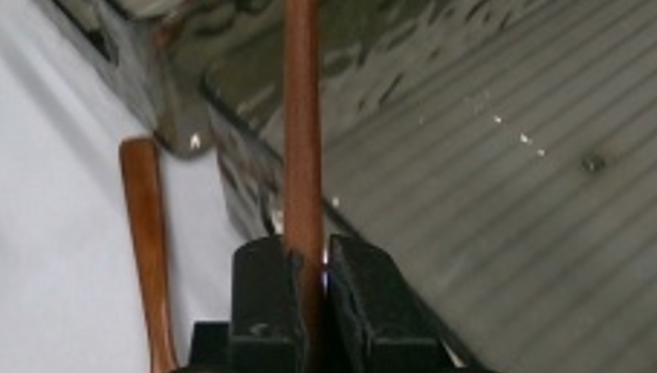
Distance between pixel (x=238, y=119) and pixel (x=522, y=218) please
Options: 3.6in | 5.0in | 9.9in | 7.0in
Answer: 5.0in
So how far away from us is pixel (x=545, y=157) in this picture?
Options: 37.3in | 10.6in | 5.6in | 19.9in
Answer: 10.6in
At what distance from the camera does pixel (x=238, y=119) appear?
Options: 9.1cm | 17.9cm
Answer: 17.9cm
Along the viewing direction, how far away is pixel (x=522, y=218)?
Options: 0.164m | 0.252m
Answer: 0.252m
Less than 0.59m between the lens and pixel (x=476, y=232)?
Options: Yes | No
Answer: Yes
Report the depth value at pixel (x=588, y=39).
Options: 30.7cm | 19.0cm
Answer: 30.7cm
